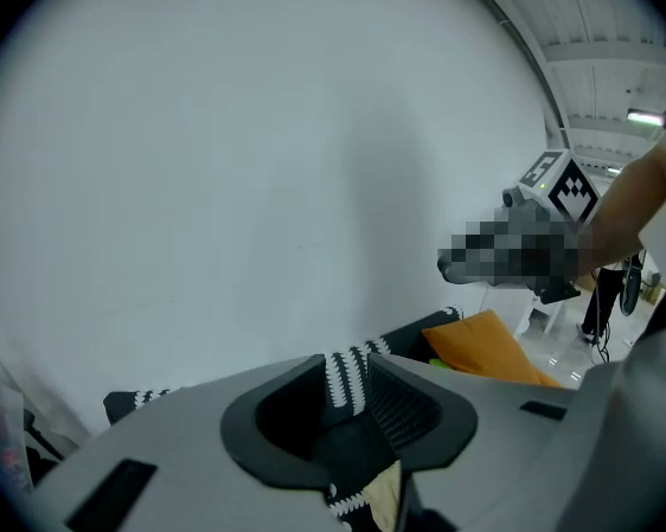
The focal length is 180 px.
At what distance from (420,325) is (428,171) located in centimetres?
58.2

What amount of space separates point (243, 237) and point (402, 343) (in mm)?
638

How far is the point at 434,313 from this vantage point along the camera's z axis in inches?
28.28

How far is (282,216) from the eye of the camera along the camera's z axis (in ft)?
1.27

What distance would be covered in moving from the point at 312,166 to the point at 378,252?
11.70 inches

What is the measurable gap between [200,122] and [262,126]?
0.429 ft

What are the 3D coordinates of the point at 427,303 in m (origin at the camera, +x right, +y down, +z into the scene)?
(0.397, 0.162, 0.691)

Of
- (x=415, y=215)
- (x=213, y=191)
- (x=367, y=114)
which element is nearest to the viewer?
(x=213, y=191)

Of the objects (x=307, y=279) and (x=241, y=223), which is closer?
(x=241, y=223)

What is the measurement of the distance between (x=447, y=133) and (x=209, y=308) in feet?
2.96

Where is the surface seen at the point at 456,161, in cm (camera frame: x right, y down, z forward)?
(45.1, -38.7, 51.7)

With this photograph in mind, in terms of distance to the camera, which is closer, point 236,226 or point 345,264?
point 236,226

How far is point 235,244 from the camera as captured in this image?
14.59 inches

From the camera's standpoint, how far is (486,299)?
3.101 ft

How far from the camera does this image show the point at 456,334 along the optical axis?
567 mm

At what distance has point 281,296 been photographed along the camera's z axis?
0.45m

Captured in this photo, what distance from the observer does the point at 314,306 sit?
1.621 ft

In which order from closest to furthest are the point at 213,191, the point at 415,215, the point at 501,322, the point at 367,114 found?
the point at 213,191 < the point at 367,114 < the point at 415,215 < the point at 501,322

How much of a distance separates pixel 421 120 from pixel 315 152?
36.5cm

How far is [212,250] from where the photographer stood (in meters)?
0.36

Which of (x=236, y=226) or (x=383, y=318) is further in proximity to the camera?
(x=383, y=318)

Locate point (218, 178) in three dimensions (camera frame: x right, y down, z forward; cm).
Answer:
(-23.7, -17.9, 31.5)

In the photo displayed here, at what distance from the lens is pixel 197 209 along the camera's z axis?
0.32 meters
